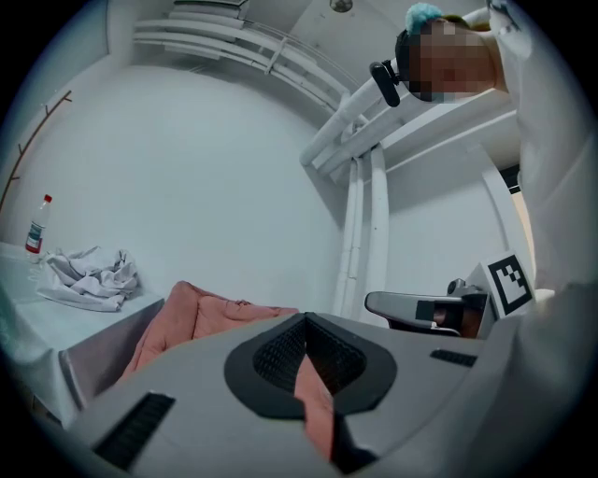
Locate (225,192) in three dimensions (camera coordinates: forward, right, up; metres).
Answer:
(0.759, -0.451, 0.285)

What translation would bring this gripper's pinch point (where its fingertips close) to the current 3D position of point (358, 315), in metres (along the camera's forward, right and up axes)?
(0.441, 0.243, -0.276)

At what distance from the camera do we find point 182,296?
0.45m

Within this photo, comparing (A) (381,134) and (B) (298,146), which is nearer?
(A) (381,134)

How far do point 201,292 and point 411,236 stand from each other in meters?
1.11

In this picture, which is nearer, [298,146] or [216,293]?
[216,293]

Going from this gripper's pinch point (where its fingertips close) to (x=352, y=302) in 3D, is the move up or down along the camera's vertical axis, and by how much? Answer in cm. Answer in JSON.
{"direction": "down", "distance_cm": 23.1}

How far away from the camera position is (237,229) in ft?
2.51

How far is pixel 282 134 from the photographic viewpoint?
108.3 centimetres

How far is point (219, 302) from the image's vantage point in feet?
1.78

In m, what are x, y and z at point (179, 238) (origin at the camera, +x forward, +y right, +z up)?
(0.590, -0.620, 0.009)

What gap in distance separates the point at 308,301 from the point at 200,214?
0.85m

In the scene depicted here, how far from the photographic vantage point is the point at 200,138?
0.71m

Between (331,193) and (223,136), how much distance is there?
3.248 feet

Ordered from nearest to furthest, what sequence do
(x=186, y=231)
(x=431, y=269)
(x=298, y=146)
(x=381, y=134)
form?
1. (x=431, y=269)
2. (x=186, y=231)
3. (x=381, y=134)
4. (x=298, y=146)

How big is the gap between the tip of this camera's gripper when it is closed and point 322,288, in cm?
94.0

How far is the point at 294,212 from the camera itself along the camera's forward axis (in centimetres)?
99.0

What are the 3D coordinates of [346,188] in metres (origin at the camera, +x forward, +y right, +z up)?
(1.346, 0.458, 0.533)

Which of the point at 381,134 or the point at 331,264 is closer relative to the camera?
the point at 381,134

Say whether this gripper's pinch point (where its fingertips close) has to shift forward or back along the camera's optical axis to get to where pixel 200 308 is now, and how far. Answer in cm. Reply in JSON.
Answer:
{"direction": "forward", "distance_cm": 38.2}

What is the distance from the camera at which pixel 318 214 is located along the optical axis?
3.613 ft

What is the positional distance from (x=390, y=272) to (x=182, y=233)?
113.9cm

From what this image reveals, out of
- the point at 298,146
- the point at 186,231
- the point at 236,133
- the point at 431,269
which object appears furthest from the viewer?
the point at 298,146

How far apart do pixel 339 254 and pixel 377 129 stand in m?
0.95

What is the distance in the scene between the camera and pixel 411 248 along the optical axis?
2.117 feet

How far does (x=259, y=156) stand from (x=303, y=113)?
101.7cm

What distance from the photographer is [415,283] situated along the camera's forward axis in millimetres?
569
